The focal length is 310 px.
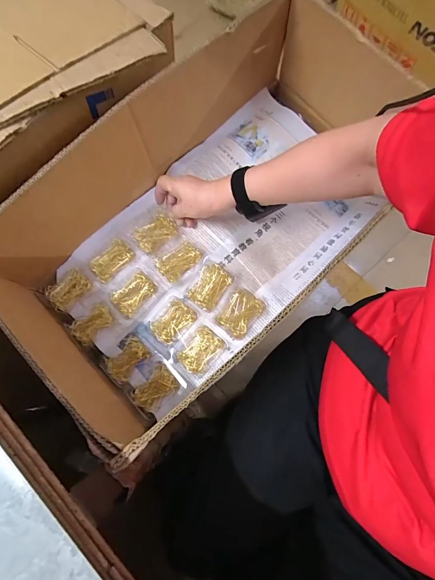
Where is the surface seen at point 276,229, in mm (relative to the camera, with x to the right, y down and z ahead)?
(106, -104, 545)

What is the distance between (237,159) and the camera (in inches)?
22.37

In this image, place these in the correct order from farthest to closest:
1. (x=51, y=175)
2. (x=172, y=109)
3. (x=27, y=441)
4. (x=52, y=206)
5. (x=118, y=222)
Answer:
(x=118, y=222)
(x=172, y=109)
(x=52, y=206)
(x=51, y=175)
(x=27, y=441)

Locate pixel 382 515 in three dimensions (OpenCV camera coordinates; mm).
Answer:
(168, 230, 295)

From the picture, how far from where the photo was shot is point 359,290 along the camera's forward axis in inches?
40.83

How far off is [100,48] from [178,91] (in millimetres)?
124

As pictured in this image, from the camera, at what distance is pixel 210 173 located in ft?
1.866

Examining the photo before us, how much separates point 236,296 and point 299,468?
0.265 meters

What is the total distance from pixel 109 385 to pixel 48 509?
0.237m

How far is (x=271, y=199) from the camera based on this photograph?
0.425 metres

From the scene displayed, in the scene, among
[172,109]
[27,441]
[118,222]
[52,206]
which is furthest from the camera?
[118,222]

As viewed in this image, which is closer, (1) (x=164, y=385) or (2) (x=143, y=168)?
(1) (x=164, y=385)

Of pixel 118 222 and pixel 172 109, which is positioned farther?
pixel 118 222

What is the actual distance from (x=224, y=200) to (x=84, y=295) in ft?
0.928

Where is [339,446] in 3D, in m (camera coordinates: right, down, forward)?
(0.139, 0.178, 0.333)

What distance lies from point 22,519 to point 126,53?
0.574m

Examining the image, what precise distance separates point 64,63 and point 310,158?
0.366 metres

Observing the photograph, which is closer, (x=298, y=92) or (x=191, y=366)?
(x=191, y=366)

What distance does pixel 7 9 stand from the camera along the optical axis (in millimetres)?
473

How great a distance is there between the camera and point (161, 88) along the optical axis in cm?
43.2

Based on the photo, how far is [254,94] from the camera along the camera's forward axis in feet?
1.972

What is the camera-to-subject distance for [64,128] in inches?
19.72

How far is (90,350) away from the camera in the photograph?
510 millimetres
